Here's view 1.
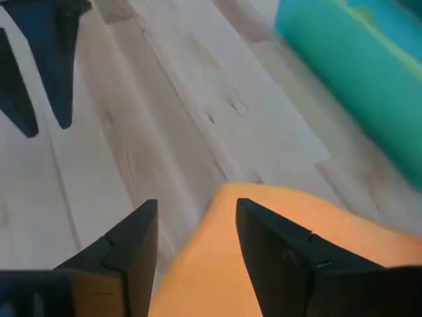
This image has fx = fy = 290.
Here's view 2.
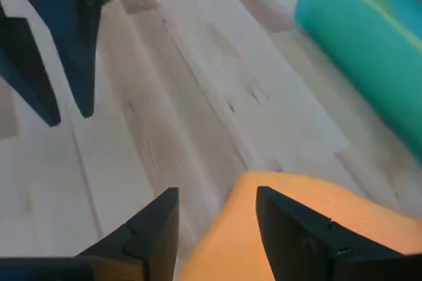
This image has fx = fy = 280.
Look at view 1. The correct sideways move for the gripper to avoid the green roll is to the left.
